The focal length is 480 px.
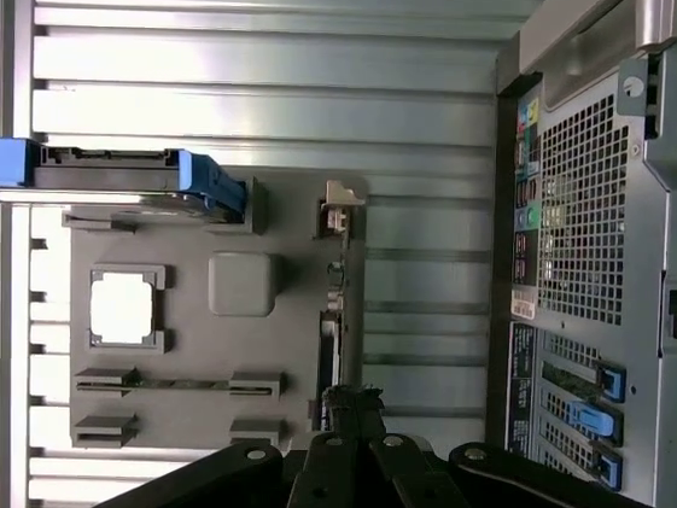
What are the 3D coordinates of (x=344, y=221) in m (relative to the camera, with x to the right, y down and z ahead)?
(0.003, -0.019, 0.274)

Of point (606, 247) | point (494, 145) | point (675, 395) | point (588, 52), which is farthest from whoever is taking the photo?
point (494, 145)

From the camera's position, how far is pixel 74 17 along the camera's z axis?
1.162 ft

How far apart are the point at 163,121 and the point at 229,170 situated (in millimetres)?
63

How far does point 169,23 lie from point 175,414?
0.292 metres

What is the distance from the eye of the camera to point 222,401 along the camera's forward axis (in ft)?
1.137

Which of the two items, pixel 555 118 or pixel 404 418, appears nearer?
pixel 555 118

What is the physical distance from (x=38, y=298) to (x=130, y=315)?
8.6cm

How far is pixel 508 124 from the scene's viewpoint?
0.342 meters

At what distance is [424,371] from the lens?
358 mm

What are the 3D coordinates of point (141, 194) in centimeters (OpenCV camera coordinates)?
(-8.4, -2.5, 20.1)

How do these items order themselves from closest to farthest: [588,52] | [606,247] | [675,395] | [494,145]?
[675,395], [606,247], [588,52], [494,145]

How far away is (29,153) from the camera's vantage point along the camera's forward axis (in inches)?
7.78

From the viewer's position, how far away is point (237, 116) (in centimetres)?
35.6

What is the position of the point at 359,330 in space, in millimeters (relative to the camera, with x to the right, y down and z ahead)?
(15, 57, 353)

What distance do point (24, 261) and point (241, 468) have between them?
1.120ft

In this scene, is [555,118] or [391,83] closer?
[555,118]

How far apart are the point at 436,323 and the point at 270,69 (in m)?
0.227

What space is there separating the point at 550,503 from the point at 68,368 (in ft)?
1.196

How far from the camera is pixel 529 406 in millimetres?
342

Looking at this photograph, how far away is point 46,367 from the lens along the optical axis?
353 millimetres

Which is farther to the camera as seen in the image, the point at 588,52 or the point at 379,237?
the point at 379,237

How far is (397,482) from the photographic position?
87 mm
